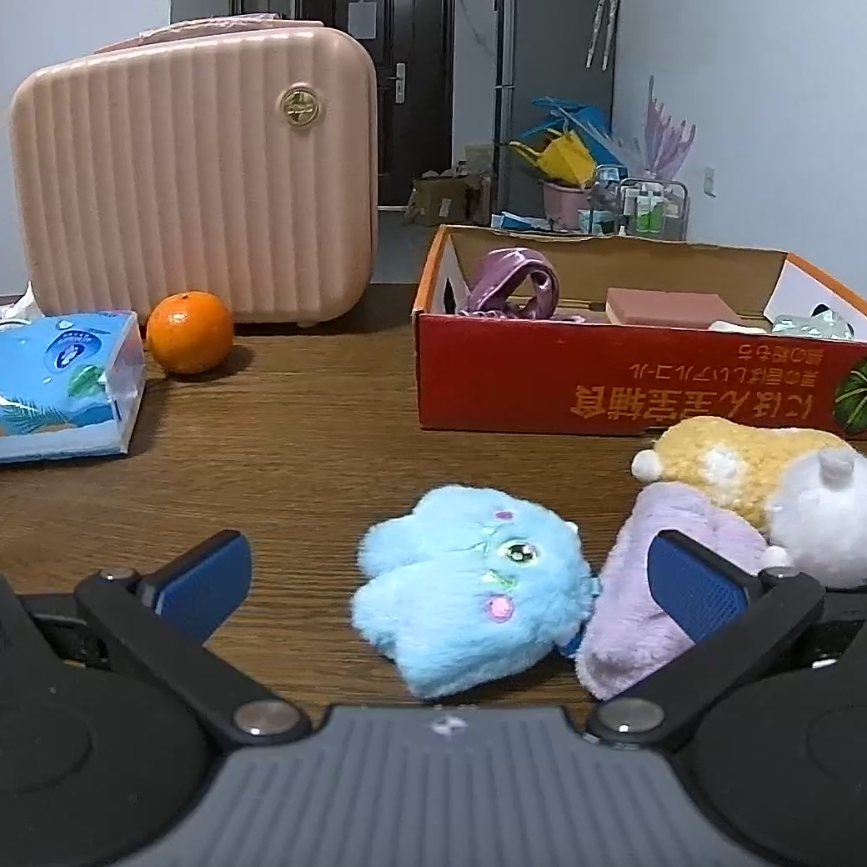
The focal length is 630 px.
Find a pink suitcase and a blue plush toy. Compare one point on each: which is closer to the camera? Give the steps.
Pink suitcase: at (196, 176), depth: about 41.6 cm
Blue plush toy: at (467, 588), depth: about 20.1 cm
Compare the depths: 20.1 < 41.6
Closer to the camera: blue plush toy
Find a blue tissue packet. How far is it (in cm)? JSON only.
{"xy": [29, 388], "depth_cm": 29.0}
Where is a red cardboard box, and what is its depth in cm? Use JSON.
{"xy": [663, 384], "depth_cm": 33.6}
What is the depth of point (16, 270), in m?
2.519
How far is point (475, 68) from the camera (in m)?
4.253
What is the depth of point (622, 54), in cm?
254.6
